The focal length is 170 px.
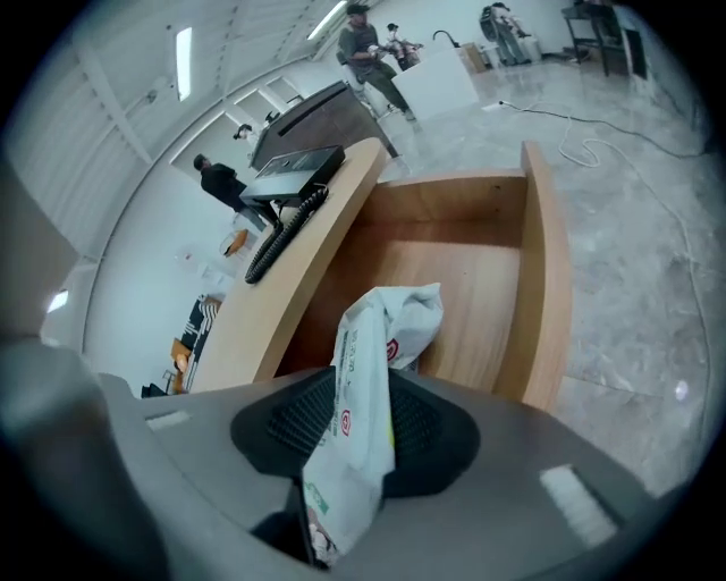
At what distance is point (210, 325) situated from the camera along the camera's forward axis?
213.7 cm

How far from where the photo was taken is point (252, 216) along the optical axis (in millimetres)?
2107

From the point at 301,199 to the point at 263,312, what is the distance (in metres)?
0.151

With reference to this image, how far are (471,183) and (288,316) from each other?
0.205 m

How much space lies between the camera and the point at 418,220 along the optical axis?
224 millimetres

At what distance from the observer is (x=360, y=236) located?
28.8 centimetres

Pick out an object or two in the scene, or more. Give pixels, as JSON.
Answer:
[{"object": "packet", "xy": [365, 375]}, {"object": "open drawer", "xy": [546, 283]}]

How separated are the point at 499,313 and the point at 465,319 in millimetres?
32

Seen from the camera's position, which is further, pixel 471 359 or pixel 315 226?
pixel 315 226

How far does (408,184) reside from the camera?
17.6 cm

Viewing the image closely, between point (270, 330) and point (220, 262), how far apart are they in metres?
3.526

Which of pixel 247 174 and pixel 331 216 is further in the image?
pixel 247 174

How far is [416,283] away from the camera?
19.4 cm

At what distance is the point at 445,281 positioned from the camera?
0.175 metres

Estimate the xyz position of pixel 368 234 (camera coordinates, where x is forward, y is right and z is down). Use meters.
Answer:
(0.277, 0.013, -0.084)

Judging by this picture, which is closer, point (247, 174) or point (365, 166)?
point (365, 166)

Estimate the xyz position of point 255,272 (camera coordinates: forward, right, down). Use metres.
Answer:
(0.207, -0.138, -0.016)

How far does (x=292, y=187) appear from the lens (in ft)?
0.685
